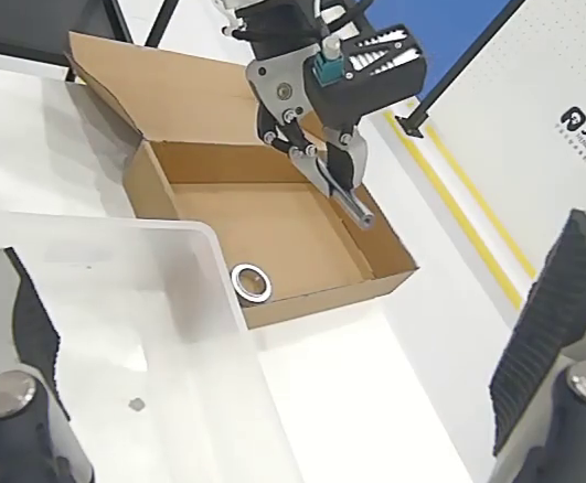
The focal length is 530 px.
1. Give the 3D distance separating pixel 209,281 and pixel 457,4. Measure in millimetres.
~1861mm
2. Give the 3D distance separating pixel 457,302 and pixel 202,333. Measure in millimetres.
~1345mm
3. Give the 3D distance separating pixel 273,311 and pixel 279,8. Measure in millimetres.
~302mm
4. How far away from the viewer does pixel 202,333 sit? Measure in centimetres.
Looks like 49.0cm.
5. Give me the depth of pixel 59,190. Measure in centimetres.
54.5cm or so.
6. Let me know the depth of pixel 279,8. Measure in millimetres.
351mm or so.
